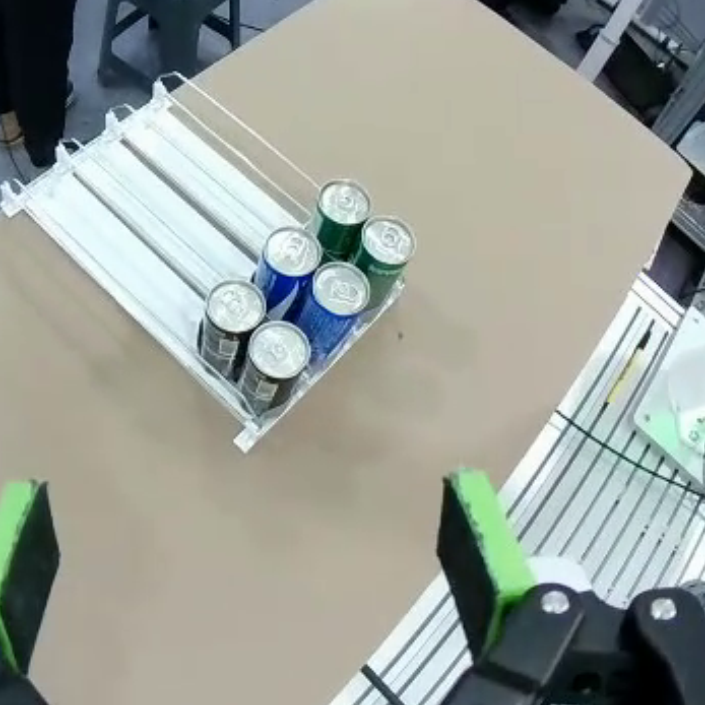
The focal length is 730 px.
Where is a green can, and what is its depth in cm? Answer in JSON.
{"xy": [389, 244], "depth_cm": 65.2}
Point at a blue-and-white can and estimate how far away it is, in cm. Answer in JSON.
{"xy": [293, 254], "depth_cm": 63.4}
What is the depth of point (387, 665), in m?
0.703
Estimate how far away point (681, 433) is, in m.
0.878
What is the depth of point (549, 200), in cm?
89.2
